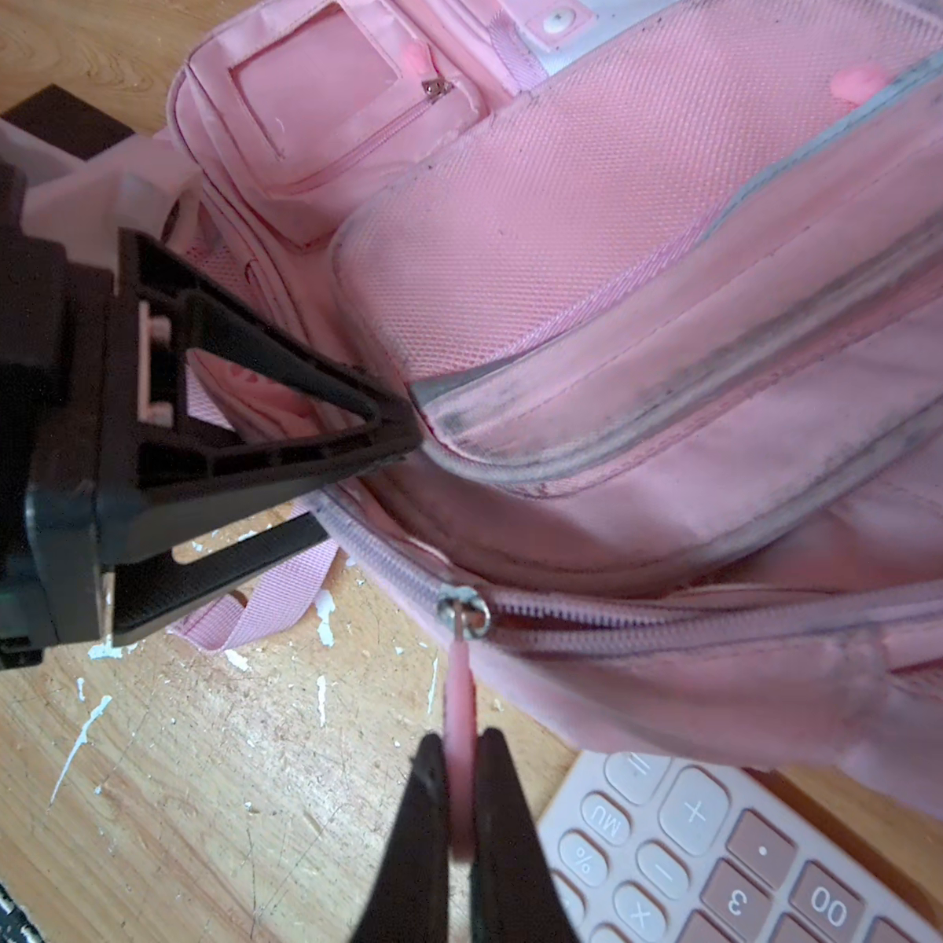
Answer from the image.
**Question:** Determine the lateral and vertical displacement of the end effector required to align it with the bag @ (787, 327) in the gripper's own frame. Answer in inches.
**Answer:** 3.5 in to the right, 2.1 in up

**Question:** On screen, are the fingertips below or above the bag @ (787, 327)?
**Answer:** below

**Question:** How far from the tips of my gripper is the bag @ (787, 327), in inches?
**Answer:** 5.1 in

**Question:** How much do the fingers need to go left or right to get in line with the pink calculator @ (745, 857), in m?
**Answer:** 0.095 m to the right

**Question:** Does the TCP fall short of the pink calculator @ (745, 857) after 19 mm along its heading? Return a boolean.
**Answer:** true

